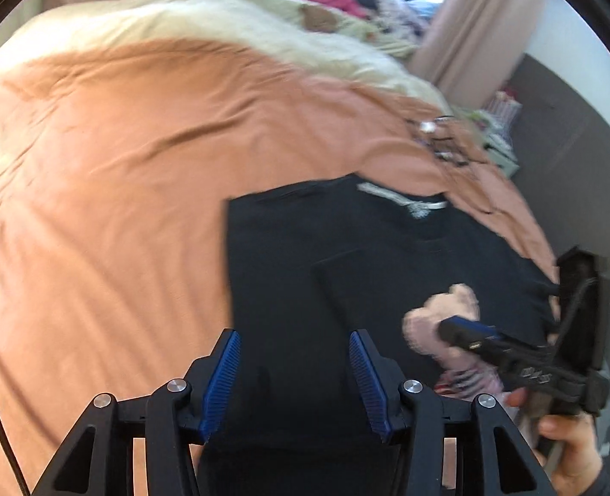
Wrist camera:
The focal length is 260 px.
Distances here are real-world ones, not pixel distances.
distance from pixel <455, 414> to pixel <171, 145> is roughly 14 inches
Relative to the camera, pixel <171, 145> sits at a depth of 11 inches.
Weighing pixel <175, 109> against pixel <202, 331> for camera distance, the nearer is pixel <202, 331>.
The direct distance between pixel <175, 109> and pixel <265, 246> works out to 11 inches.
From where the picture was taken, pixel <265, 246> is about 9 inches away.
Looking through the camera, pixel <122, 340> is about 6 inches away.
